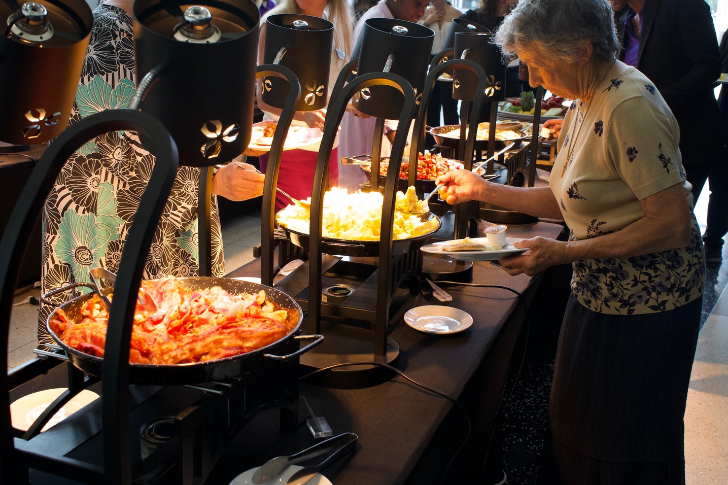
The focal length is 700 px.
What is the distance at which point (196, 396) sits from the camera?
1.29m

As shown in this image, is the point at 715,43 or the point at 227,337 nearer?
the point at 227,337

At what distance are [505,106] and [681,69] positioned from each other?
72.2 inches

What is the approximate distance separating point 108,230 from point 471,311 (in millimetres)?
1007

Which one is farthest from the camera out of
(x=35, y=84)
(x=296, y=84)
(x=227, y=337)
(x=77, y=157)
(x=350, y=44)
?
(x=350, y=44)

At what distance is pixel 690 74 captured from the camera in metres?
3.26

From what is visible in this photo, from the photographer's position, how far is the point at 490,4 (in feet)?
17.4

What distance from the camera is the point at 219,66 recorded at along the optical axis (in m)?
0.95

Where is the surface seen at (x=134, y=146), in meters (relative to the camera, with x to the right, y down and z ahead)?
(-0.61, -0.26, 1.88)

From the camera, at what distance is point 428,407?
139cm

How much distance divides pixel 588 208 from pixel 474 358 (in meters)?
0.44

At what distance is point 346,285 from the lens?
5.95ft

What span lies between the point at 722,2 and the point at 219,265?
11.4 metres

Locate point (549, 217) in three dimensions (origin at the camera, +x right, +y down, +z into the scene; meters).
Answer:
(0.59, -0.08, 2.19)

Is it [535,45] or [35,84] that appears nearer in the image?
[35,84]

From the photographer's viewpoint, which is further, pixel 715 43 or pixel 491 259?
pixel 715 43

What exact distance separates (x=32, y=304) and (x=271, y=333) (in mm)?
2956

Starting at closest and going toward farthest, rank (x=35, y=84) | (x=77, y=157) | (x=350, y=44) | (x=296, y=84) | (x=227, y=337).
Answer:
(x=35, y=84)
(x=227, y=337)
(x=296, y=84)
(x=77, y=157)
(x=350, y=44)

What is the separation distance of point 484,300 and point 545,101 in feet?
11.4

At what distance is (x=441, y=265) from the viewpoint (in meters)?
2.08

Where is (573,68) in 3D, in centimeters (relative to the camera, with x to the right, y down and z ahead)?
(49, -40, 160)

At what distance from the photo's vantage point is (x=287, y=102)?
59.3 inches

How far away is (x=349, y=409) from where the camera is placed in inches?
54.0
